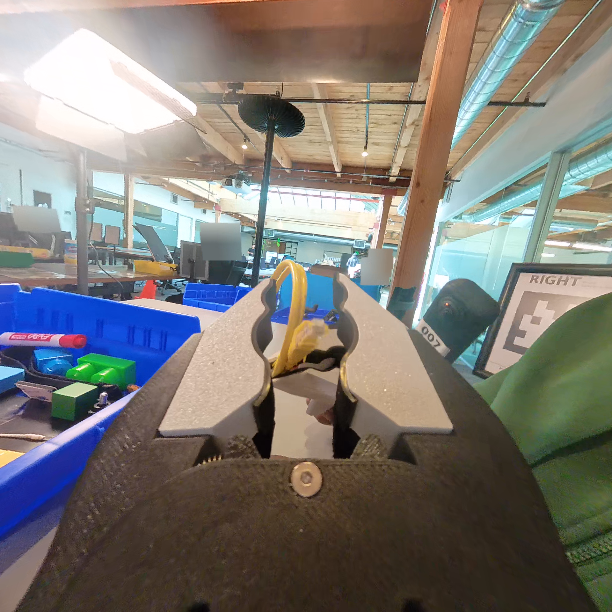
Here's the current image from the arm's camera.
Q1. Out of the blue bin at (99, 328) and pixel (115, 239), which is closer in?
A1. The blue bin at (99, 328).

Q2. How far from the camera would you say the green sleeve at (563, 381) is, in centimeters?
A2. About 25.3cm.

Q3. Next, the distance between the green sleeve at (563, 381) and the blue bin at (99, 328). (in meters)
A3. About 0.534m.

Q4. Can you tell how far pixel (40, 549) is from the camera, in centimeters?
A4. About 15.2cm.

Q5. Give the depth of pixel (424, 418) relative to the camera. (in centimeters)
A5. About 6.5cm.

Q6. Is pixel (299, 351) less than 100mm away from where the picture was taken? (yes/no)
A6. No.

